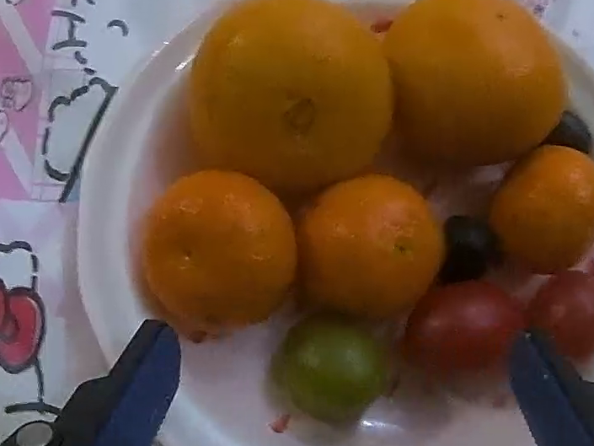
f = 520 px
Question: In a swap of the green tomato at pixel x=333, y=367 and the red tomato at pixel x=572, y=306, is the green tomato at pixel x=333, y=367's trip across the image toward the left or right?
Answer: Right

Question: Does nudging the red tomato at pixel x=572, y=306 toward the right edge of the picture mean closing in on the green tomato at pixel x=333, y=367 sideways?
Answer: No

